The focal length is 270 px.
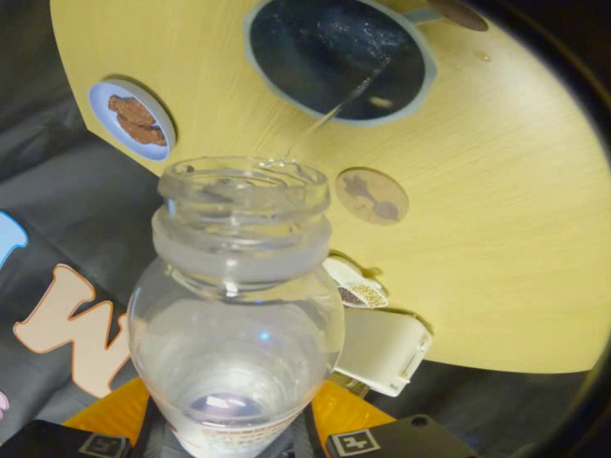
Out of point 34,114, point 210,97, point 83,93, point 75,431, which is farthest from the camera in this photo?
point 34,114

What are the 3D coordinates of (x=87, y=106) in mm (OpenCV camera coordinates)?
(-405, -317, 370)

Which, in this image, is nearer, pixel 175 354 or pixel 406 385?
pixel 175 354

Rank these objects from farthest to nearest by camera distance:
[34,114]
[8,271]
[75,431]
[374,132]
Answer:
[34,114] > [8,271] > [374,132] > [75,431]

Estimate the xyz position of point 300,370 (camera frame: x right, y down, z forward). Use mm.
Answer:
(1, 48, 72)

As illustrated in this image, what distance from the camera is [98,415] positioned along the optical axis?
5.7 centimetres

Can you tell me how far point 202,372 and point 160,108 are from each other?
1.335ft

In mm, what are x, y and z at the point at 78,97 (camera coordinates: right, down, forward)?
(-421, -347, 353)

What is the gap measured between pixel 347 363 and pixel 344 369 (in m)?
0.013

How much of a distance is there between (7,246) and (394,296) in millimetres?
1001

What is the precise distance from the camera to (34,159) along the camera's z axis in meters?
0.486

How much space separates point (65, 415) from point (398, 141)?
104.5 cm

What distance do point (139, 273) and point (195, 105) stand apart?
0.516 m

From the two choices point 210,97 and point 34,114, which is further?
point 34,114

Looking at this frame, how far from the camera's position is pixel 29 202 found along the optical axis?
0.471 metres

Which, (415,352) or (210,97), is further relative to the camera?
(415,352)

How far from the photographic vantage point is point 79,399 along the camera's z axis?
16.20 inches

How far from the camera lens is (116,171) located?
609 mm

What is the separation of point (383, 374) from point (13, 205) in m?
1.034

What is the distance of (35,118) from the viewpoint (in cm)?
47.8

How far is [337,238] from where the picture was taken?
448 millimetres

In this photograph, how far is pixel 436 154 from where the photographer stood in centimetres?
23.7

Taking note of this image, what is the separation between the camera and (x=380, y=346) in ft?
1.427
